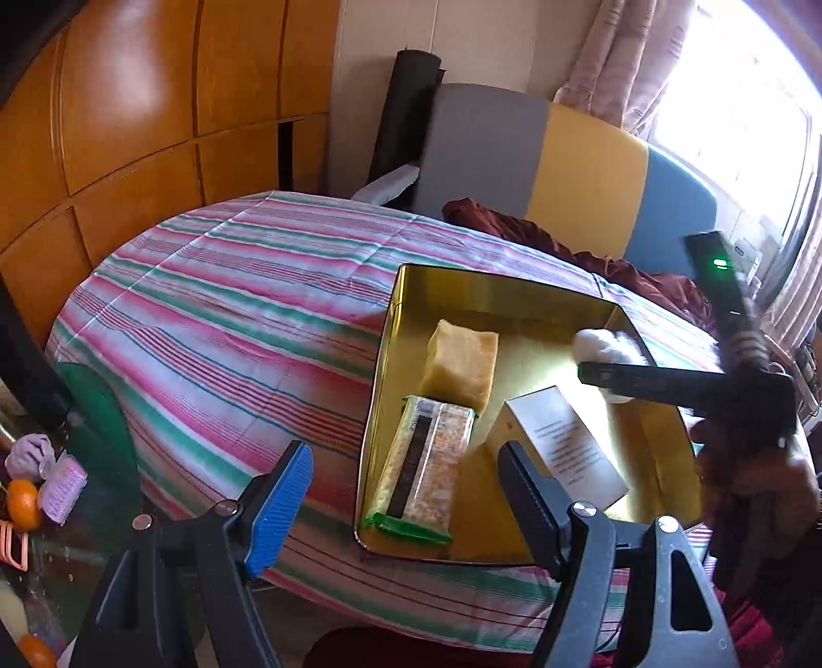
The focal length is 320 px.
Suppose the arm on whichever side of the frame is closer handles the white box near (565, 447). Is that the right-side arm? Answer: Yes
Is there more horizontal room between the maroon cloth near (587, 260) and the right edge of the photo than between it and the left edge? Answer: No
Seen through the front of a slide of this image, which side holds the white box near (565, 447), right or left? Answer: Right
